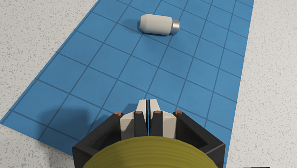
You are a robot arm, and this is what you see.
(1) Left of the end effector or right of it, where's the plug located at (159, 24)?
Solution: right
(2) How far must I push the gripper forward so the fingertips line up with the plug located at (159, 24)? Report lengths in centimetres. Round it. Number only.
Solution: 9
